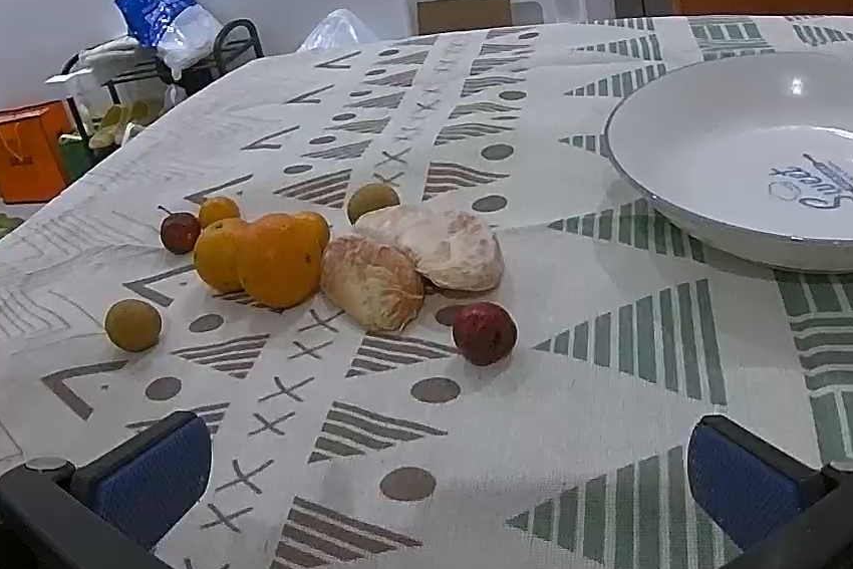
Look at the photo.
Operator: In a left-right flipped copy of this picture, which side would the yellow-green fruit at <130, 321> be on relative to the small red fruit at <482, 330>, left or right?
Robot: Right
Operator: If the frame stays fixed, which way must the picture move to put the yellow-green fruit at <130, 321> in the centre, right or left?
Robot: Right
